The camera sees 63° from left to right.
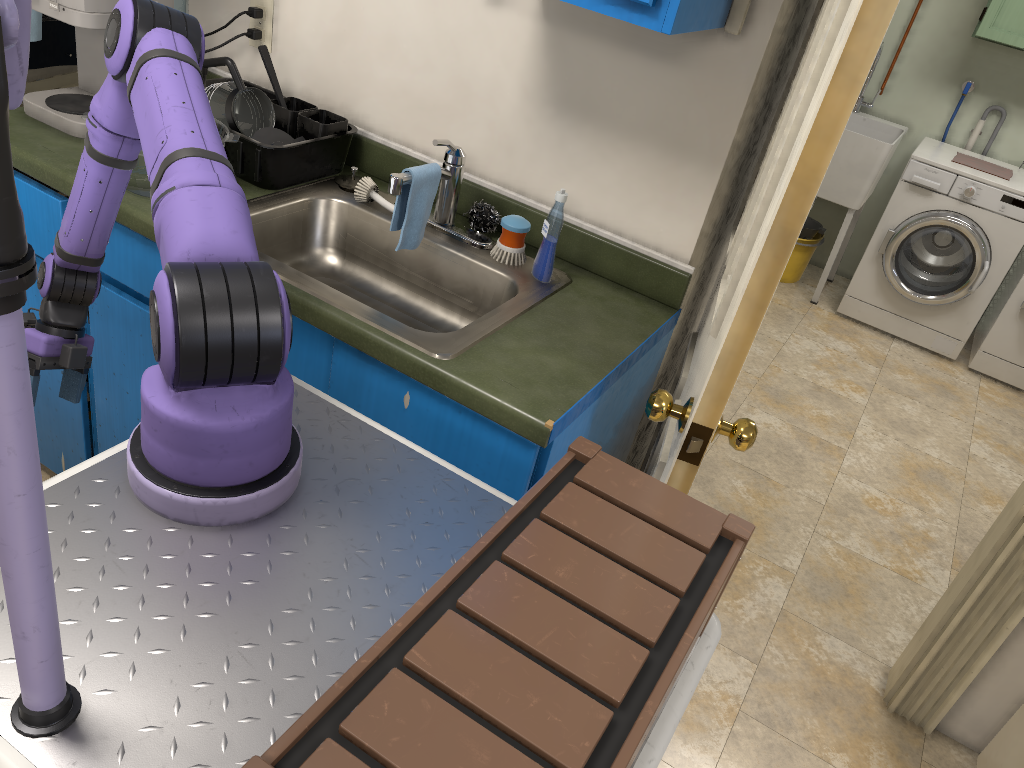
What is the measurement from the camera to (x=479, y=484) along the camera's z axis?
105.5cm

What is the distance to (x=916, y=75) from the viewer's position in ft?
13.78

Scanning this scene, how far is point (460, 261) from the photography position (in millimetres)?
1719

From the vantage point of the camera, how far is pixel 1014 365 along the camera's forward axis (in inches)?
154.39

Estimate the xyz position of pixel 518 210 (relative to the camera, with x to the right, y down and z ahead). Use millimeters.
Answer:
(14, -375, 1802)

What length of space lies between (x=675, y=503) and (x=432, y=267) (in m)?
1.02

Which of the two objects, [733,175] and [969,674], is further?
[969,674]

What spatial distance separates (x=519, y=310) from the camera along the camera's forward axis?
5.087 ft

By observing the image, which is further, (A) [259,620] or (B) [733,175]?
(B) [733,175]

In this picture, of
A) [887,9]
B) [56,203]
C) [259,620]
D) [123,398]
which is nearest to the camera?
[259,620]

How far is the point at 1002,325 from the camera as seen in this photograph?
12.732ft

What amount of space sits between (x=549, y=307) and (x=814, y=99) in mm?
650

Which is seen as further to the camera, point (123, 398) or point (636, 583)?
point (123, 398)

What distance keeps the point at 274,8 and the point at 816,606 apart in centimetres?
214.4

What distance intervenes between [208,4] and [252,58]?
6.84 inches

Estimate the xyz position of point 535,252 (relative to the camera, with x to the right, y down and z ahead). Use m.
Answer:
(0.051, -0.285, 1.804)

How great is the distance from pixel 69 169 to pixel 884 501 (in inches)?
105.28

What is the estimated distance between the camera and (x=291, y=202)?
1753 mm

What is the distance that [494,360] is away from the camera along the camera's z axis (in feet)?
4.57

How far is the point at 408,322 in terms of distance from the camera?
1741 millimetres

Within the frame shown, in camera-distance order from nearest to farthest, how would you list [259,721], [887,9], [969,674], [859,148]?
[259,721] < [887,9] < [969,674] < [859,148]

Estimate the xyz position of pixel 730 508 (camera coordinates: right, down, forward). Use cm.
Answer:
(71.1, 40.5, 271.2)

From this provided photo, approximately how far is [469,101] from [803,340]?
2.61 meters
